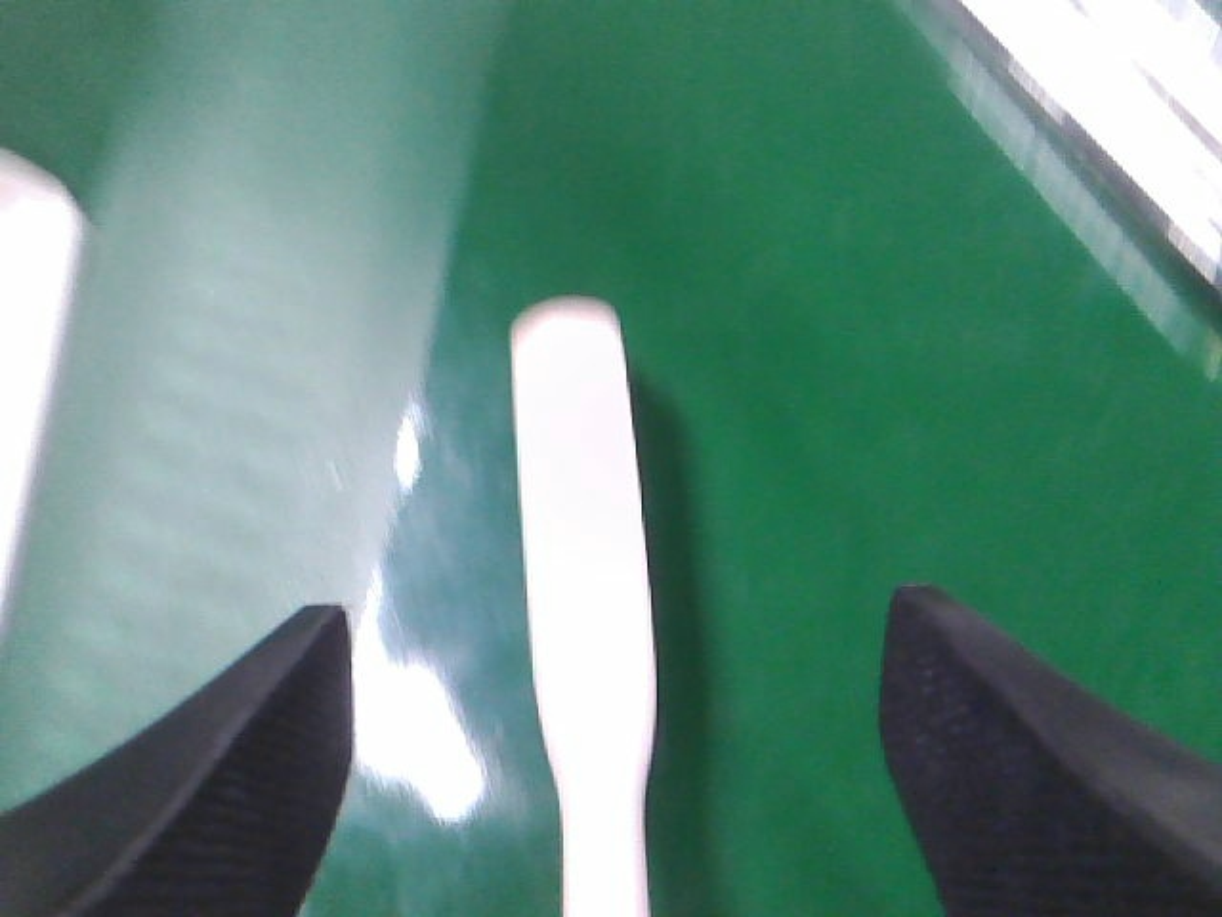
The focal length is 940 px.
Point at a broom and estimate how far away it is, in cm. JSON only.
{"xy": [585, 572], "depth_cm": 28.9}
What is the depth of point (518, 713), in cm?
33.0
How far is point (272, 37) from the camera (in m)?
0.435
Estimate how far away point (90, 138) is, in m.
0.424
